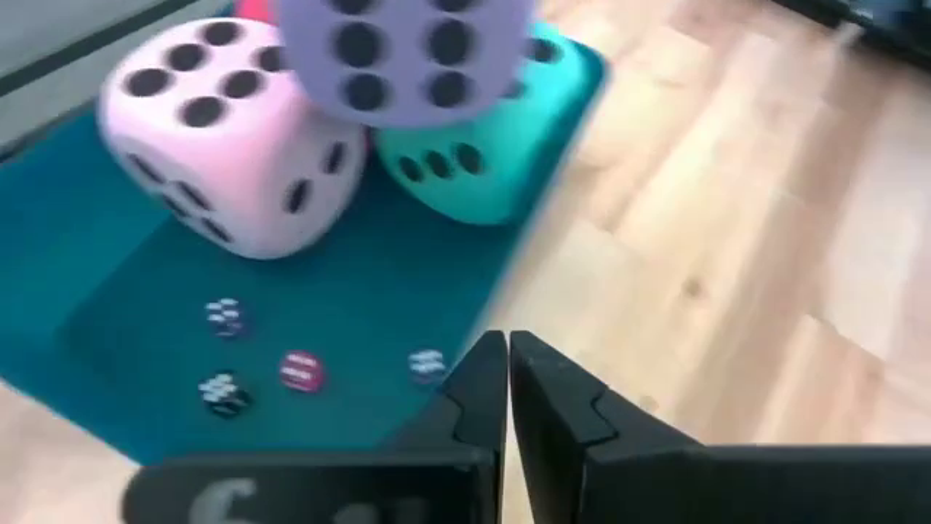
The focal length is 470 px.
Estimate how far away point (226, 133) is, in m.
0.173
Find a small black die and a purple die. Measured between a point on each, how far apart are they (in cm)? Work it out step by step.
Small black die: at (224, 398), depth ≈ 19.3 cm
Purple die: at (402, 64), depth ≈ 15.3 cm
Offset across the image ≈ 14.3 cm
Depth offset = 19.3 − 15.3 = 4.0 cm
Distance = √(offset across the image² + depth offset²) = √(14.3² + 4.0²) = 14.8 cm
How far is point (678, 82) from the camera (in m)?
0.343
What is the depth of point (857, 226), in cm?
29.3
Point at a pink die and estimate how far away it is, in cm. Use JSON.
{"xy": [221, 139], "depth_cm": 17.2}
